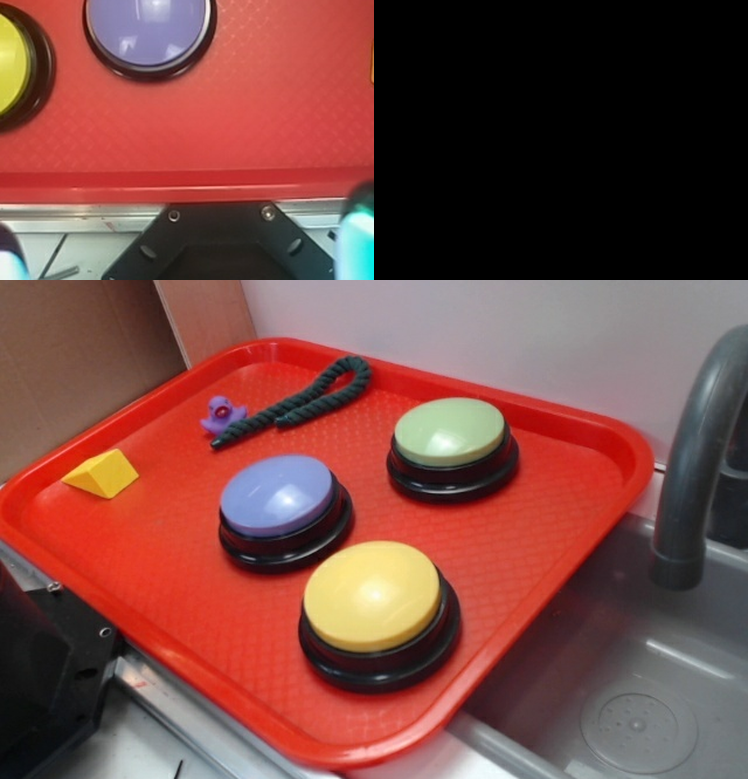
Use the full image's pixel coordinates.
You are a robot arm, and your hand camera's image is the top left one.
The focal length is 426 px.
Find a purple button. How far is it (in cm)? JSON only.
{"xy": [148, 9], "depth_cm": 25.8}
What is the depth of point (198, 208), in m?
0.27
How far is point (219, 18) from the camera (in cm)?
29.3
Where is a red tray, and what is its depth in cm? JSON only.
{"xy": [248, 127], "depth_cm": 29.0}
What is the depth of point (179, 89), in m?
0.29
